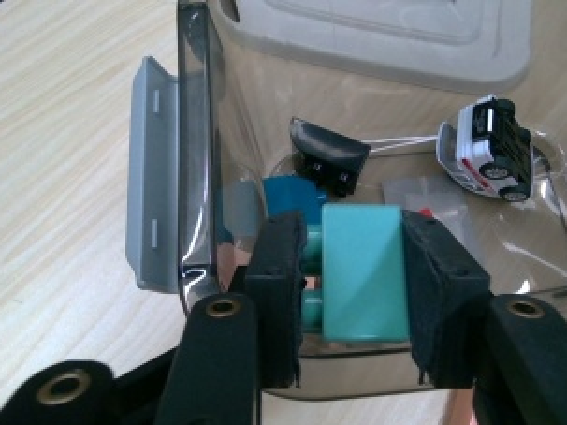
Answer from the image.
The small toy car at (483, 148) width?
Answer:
about 0.058 metres
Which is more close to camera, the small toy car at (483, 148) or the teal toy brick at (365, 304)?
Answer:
the teal toy brick
